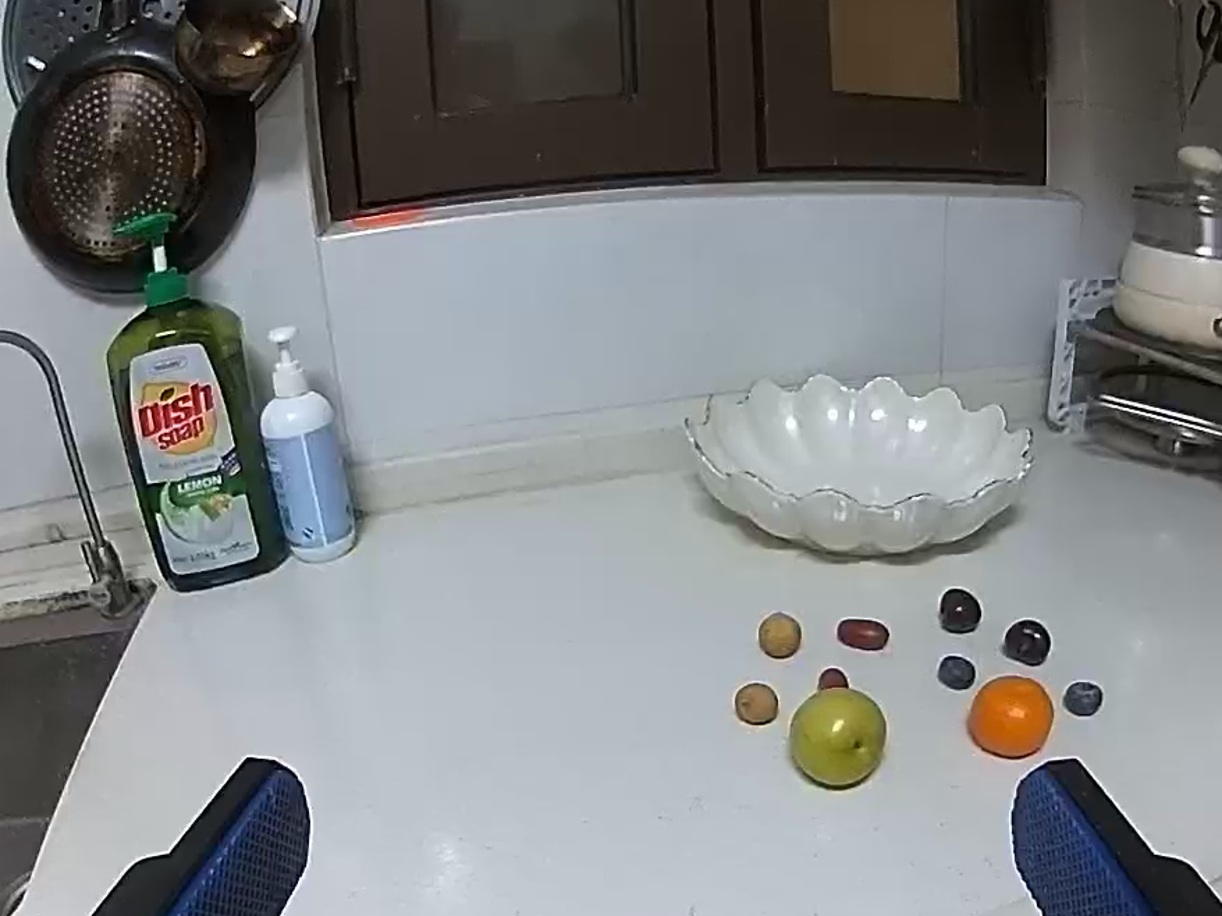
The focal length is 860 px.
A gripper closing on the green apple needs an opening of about 4.8 centimeters.
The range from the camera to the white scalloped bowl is 77.8 centimeters.
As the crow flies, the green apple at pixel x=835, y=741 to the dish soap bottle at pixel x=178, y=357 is 51.5 centimeters.
